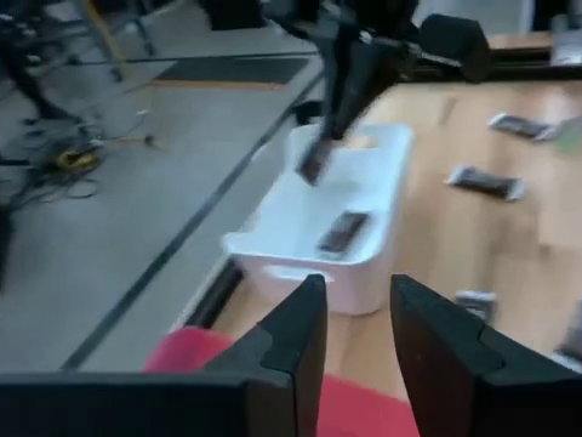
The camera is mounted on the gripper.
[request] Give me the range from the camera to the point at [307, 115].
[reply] Estimated at 0.6 metres.
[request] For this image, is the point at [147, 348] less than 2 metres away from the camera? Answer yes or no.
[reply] Yes.
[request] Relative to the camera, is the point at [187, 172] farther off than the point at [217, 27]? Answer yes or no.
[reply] No.
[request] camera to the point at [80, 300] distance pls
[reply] About 1.8 metres.
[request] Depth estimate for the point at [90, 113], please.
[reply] Close to 3.4 metres.
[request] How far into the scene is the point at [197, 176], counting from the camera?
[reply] The camera is 2.3 metres from the point at [197, 176].
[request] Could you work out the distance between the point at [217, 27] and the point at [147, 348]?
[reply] That's roughly 3.8 metres.
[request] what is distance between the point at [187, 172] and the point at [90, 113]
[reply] Best guess: 1.6 metres.
